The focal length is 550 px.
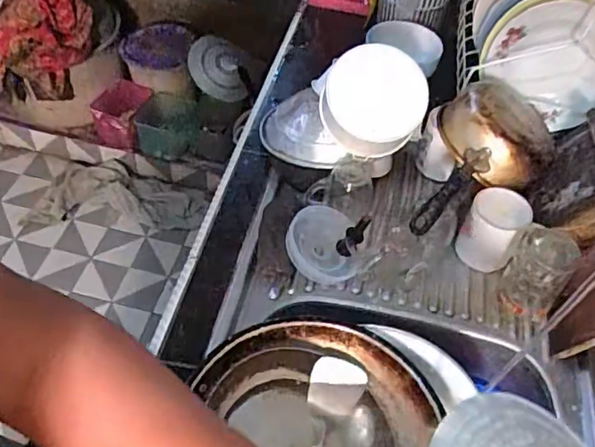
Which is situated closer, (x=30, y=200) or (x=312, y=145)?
(x=312, y=145)

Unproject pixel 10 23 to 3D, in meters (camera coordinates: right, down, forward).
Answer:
(-0.888, -0.617, 1.703)

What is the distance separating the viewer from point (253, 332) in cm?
68.4

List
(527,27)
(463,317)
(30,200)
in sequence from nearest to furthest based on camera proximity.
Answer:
1. (463,317)
2. (527,27)
3. (30,200)

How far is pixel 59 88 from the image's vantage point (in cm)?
191.8

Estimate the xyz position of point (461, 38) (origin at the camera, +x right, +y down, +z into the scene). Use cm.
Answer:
(31.0, -35.0, 104.0)

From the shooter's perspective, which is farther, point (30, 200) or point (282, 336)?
point (30, 200)

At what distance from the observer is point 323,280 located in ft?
2.574

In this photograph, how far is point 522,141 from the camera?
792mm

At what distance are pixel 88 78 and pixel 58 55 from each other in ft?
0.385

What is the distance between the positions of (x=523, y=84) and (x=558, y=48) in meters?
0.076

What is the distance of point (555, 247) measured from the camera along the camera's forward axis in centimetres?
69.0

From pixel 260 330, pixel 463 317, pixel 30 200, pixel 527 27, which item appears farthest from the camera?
pixel 30 200

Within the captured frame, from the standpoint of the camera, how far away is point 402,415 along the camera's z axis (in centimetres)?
66.8

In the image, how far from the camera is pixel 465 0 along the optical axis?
1173mm

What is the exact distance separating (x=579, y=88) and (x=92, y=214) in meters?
1.594

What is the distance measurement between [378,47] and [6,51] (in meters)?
1.354

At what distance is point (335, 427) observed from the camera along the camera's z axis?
662 millimetres

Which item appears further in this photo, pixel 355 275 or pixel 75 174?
pixel 75 174

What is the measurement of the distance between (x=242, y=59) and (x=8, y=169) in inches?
39.37

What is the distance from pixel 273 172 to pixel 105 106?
4.550 feet

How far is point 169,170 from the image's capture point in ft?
6.793

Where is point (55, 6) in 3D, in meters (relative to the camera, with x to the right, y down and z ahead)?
(-0.770, -0.693, 1.757)
